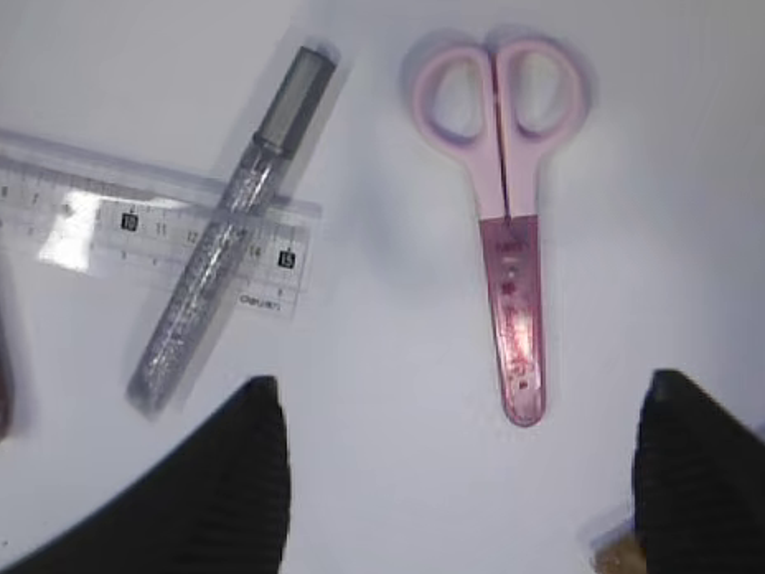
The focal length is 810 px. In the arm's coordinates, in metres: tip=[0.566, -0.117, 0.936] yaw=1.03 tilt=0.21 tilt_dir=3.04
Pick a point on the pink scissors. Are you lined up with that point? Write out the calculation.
Pink scissors: pixel (503, 200)
Spot straight below the gripper: (489, 206)
Error right in the image ≈ 0.004 m
Error up in the image ≈ 0.001 m
Image right, in the arm's axes = (cos(yaw), sin(yaw)) = (cos(1.03), sin(1.03)) = (0.515, 0.857)
Image up, in the arm's axes = (-sin(yaw), cos(yaw)) = (-0.857, 0.515)
Move = error right × image right + error up × image up = 0.004 × (0.515, 0.857) + 0.001 × (-0.857, 0.515) = (0.001, 0.004) m
Target = tip + move = (0.566, -0.117) + (0.001, 0.004) = (0.567, -0.113) m
Distance to move = √(0.001² + 0.004²) = 0.004 m
Lined up (within 0.02 m)? 0.004 < 0.02, so yes
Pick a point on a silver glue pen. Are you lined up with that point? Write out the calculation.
Silver glue pen: pixel (228, 233)
Spot straight below the gripper: (489, 206)
Error right in the image ≈ -0.081 m
Error up in the image ≈ -0.008 m
Image right, in the arm's axes = (cos(yaw), sin(yaw)) = (cos(1.03), sin(1.03)) = (0.515, 0.857)
Image up, in the arm's axes = (-sin(yaw), cos(yaw)) = (-0.857, 0.515)
Move = error right × image right + error up × image up = -0.081 × (0.515, 0.857) + (-0.008) × (-0.857, 0.515) = (-0.035, -0.074) m
Target = tip + move = (0.566, -0.117) + (-0.035, -0.074) = (0.531, -0.191) m
Distance to move = √((-0.035)² + (-0.074)²) = 0.082 m
Lined up (within 0.02 m)? 0.082 ≥ 0.02, so no
